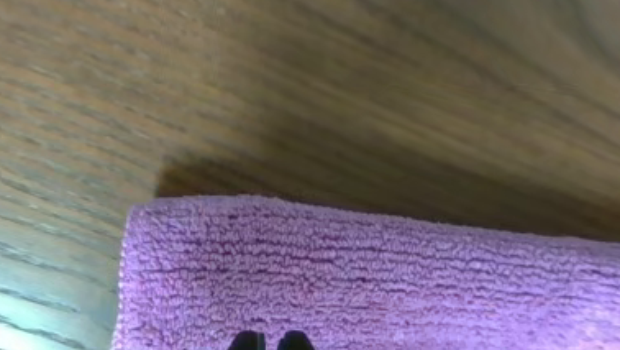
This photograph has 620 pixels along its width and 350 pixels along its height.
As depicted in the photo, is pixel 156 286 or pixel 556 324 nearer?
pixel 156 286

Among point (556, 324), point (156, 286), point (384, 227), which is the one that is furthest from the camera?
point (556, 324)

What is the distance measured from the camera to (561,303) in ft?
0.631

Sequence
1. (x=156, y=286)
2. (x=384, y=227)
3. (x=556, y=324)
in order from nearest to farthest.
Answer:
(x=156, y=286)
(x=384, y=227)
(x=556, y=324)

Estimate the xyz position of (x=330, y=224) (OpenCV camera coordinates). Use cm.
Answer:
(0.6, 1.5, 16.4)

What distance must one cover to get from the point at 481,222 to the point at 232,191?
0.097 m

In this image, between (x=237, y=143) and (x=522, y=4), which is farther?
(x=522, y=4)

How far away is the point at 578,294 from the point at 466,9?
11.1cm

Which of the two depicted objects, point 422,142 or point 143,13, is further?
point 422,142

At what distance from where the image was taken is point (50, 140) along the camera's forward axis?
0.559 feet

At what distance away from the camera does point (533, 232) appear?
217mm

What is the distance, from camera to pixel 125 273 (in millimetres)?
148

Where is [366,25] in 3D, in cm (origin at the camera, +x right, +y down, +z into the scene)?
(2.0, -5.5, 19.6)

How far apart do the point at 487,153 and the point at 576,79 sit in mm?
49

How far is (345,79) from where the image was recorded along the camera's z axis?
195mm

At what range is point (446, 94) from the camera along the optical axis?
205 millimetres

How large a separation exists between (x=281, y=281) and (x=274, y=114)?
0.200 feet

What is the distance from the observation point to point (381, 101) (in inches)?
7.83

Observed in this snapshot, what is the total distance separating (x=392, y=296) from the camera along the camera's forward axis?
0.569 ft

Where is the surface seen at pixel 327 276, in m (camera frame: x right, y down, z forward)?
(0.005, 0.031, 0.165)

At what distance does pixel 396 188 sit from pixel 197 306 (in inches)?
3.44

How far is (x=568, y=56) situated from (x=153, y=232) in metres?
0.174

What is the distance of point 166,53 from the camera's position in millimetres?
179
